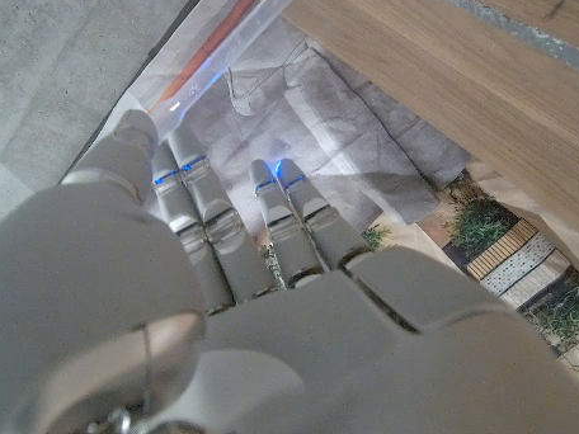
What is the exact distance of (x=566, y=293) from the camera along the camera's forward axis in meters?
0.49

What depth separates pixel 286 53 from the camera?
0.68m

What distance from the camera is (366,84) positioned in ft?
2.02

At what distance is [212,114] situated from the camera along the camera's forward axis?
2.278 ft

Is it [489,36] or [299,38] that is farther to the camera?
[299,38]

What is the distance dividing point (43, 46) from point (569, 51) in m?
0.90

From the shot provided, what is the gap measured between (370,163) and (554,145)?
269 millimetres

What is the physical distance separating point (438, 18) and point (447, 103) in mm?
143

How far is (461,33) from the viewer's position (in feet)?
1.19

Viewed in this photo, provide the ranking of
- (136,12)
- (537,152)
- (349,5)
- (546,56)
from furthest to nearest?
(136,12) → (349,5) → (537,152) → (546,56)

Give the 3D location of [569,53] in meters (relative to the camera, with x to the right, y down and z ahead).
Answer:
(0.253, -0.137, 0.299)

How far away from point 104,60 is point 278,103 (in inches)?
19.55

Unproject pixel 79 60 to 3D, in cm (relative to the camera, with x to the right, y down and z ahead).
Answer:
(-53.6, -36.7, 66.9)

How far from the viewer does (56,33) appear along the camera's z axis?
1.972 feet

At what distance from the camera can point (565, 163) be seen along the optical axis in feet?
1.34

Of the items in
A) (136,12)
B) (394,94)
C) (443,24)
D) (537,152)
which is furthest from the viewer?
(136,12)

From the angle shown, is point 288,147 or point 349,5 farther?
point 288,147

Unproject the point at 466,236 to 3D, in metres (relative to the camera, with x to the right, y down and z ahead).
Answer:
(0.294, 0.031, 0.521)

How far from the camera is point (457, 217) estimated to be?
0.53m

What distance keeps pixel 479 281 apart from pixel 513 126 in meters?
0.23

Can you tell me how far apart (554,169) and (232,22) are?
2.321 feet

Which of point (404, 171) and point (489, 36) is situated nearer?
point (489, 36)

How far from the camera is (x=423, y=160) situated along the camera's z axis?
0.58m
